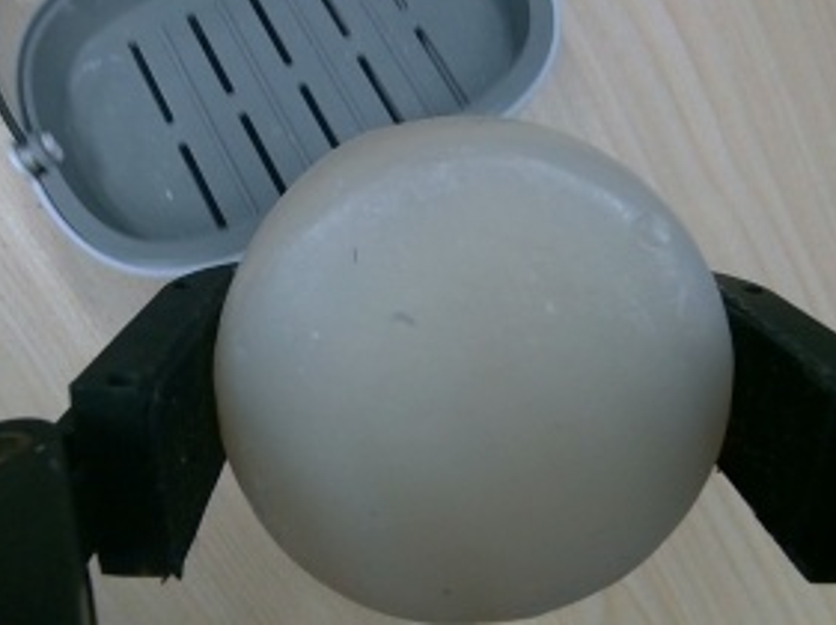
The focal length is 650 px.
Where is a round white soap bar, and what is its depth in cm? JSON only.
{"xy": [477, 364], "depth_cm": 7.4}
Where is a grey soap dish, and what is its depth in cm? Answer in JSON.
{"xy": [206, 40], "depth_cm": 19.2}
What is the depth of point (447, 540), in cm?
7.8
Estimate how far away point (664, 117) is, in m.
0.220
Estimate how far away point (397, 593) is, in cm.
8.0
